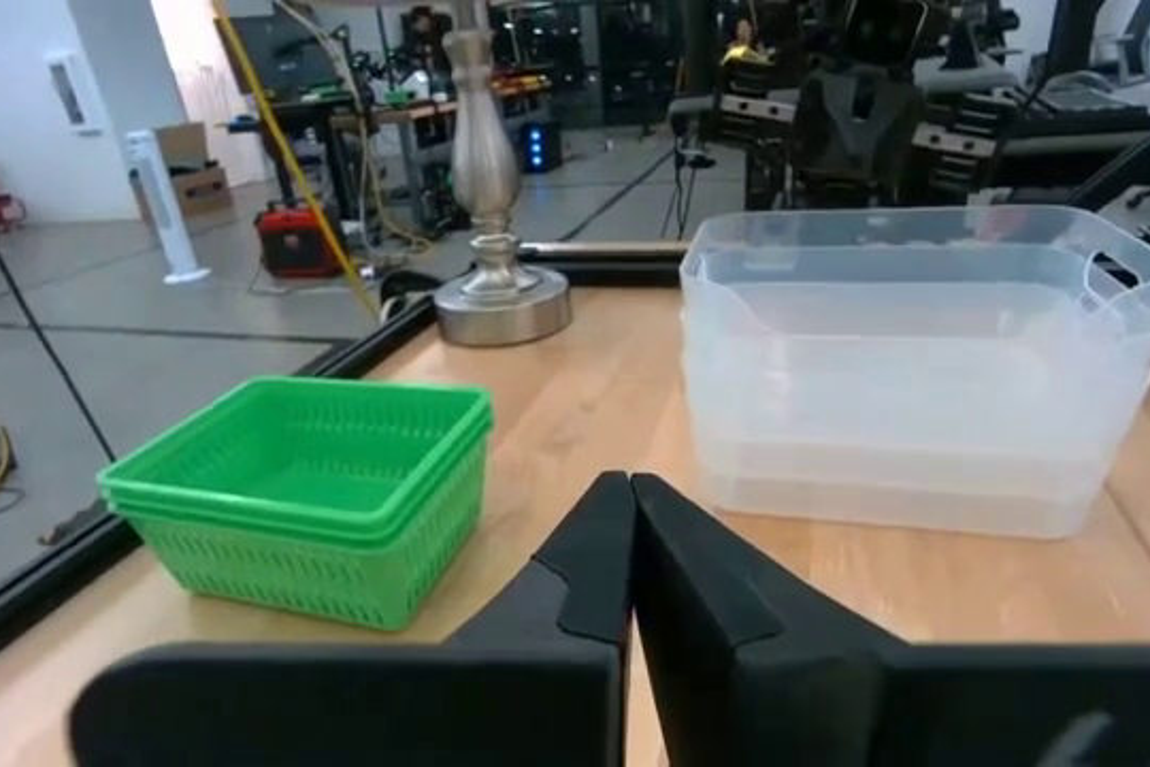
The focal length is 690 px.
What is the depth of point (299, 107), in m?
4.403
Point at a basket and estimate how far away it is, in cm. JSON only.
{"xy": [343, 542], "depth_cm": 27.6}
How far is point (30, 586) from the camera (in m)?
0.329
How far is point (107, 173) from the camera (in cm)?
493.6
